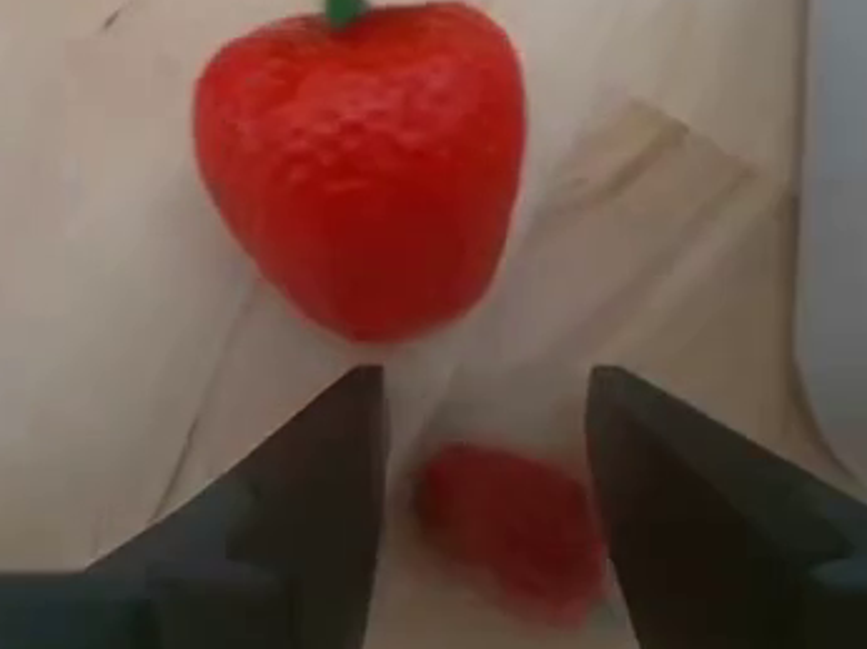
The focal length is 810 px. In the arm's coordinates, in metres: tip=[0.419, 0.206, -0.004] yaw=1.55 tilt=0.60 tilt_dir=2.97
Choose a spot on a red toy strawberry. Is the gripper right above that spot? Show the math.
Red toy strawberry: at (359, 161)
Going straight down, the gripper lands at: (492, 394)
Offset right in the picture ≈ -0.020 m
Offset up in the picture ≈ 0.021 m
Picture right, in the arm's axes = (cos(yaw), sin(yaw)) = (cos(1.55), sin(1.55)) = (0.021, 1.000)
Picture up, in the arm's axes = (-sin(yaw), cos(yaw)) = (-1.000, 0.021)
Move = offset right · picture right + offset up · picture up = -0.020 · (0.021, 1.000) + 0.021 · (-1.000, 0.021) = (-0.021, -0.020) m
New position = tip + move = (0.419, 0.206) + (-0.021, -0.020) = (0.398, 0.186) m
Distance to move = √((-0.021)² + (-0.020)²) = 0.029 m
Lined up (within 0.02 m)? 0.029 ≥ 0.02, so no
